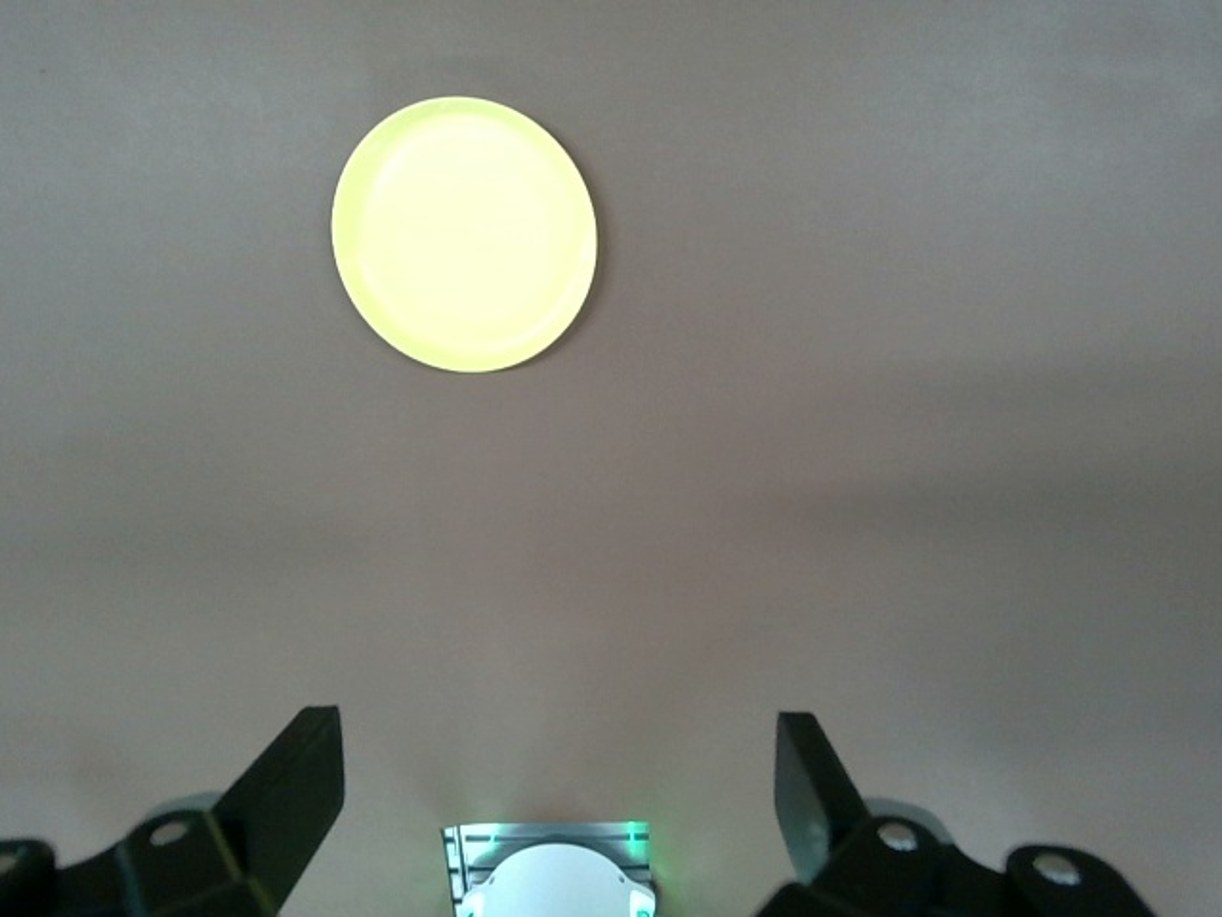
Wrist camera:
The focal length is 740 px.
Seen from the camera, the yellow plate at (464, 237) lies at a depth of 53 centimeters.
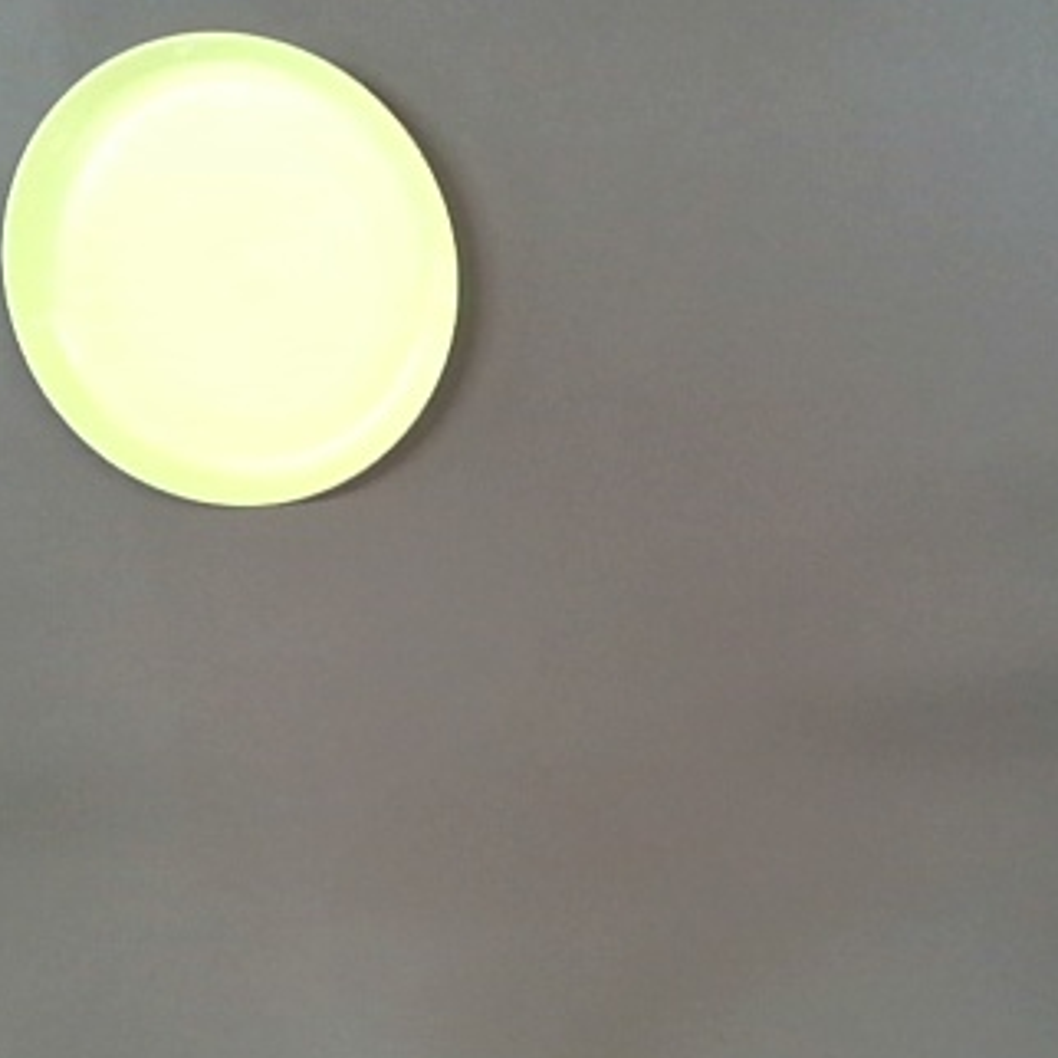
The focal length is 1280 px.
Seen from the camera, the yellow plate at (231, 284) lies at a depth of 53 centimeters.
